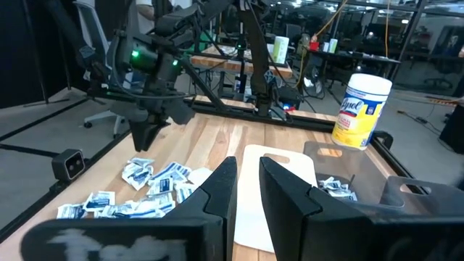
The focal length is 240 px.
Q: What's the approach distance from the fingertips to the small white packet at [100, 199]? A rough figure will do.
A: around 25 cm
Q: how far sideways is the small white packet at [100, 199] from the tool tip
A rough figure will do.
A: left: 25 cm
Q: Going by the picture from the wrist, should the gripper shift up or shift down to point at the small white packet at [100, 199]?
A: down
